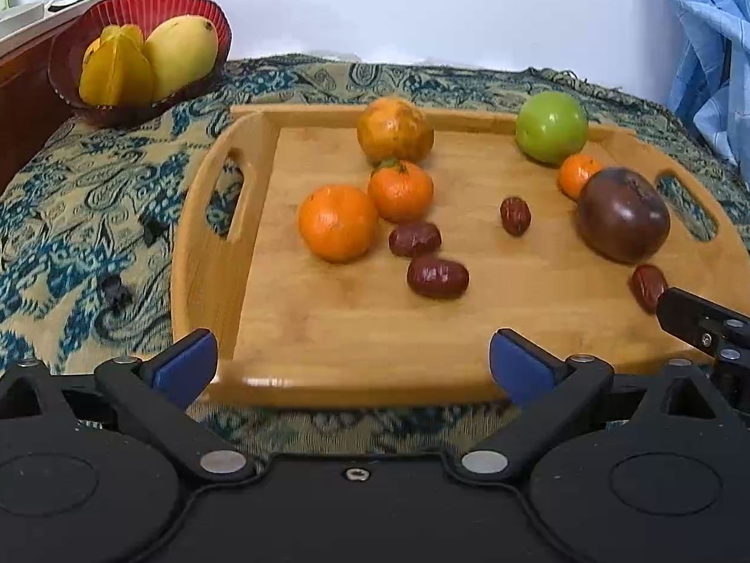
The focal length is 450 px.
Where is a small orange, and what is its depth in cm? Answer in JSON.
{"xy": [336, 216], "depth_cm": 22.6}
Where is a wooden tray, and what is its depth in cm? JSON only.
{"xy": [306, 332], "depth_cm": 20.7}
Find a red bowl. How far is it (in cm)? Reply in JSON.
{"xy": [147, 8], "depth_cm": 48.4}
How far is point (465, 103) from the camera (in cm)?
45.5
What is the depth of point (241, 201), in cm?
27.3
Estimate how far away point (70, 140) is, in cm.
40.5
